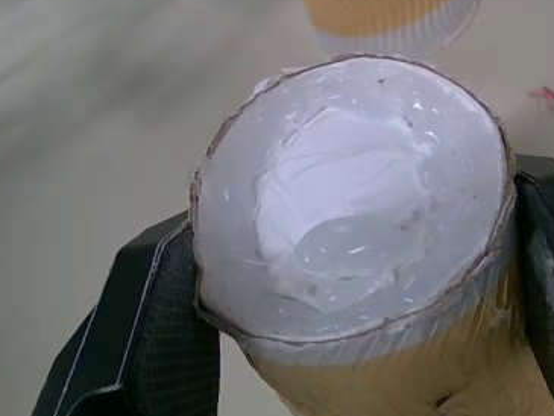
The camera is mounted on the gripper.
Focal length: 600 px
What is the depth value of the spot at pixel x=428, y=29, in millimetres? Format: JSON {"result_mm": 227}
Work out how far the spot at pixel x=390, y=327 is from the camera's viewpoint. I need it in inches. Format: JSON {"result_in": 2.7}
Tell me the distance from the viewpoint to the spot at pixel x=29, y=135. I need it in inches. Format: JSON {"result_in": 11.6}
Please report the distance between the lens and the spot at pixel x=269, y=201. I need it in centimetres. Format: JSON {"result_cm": 8.9}
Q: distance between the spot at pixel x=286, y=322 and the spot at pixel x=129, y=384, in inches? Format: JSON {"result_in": 0.8}
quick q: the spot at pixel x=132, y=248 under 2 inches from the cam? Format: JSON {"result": false}
